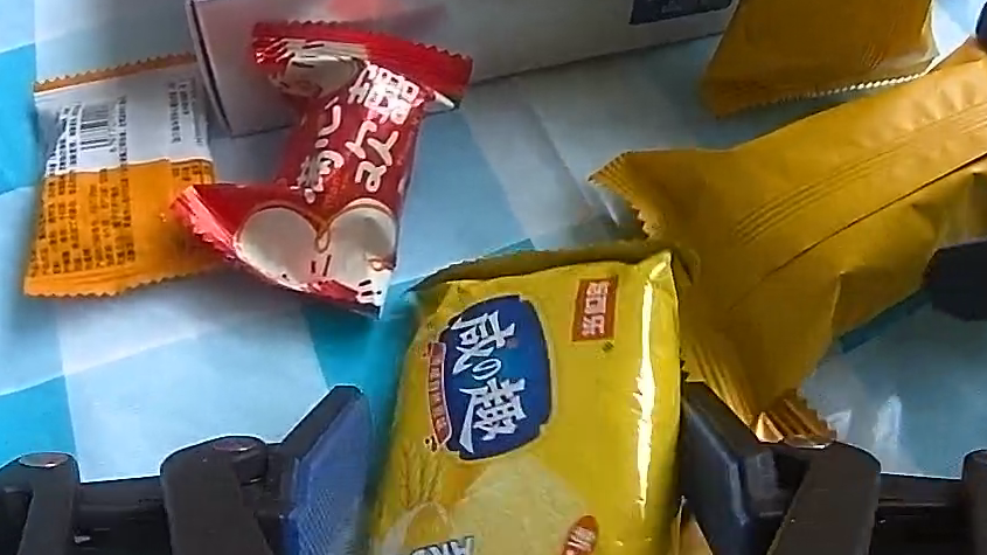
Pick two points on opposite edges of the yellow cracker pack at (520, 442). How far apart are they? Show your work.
Real span ~ 4.7 cm
Edges: (389, 440), (677, 446)
Span in pixels = sqrt((677 - 389)**2 + (446 - 440)**2) = 288 px
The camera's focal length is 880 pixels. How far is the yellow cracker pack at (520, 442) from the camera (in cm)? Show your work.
Depth = focal length * real span / span in pixels = 880 * 4.7 / 288 = 14.4 cm
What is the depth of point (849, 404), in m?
0.180
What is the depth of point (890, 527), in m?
0.089
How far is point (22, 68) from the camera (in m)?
0.221
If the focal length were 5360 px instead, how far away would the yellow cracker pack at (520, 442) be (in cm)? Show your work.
Depth = focal length * real span / span in pixels = 5360 * 4.7 / 288 = 87.5 cm
